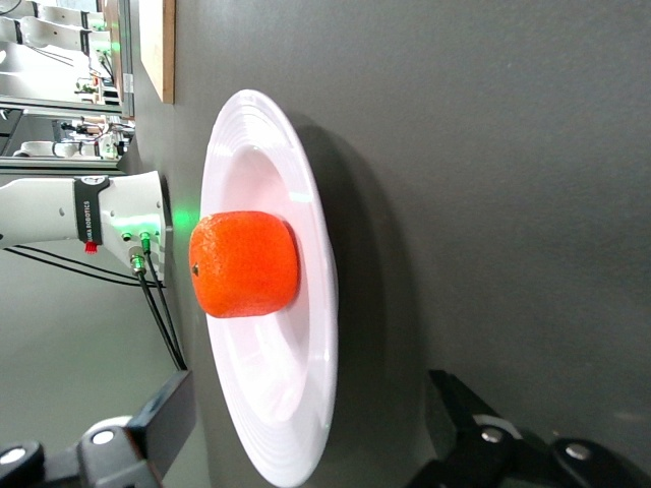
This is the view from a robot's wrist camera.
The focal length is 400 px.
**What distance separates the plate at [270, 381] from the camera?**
roughly 25.0 centimetres

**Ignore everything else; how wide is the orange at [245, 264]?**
roughly 6.0 centimetres

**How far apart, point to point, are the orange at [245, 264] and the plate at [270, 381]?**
roughly 8.7 centimetres

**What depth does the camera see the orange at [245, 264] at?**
roughly 21.1 centimetres

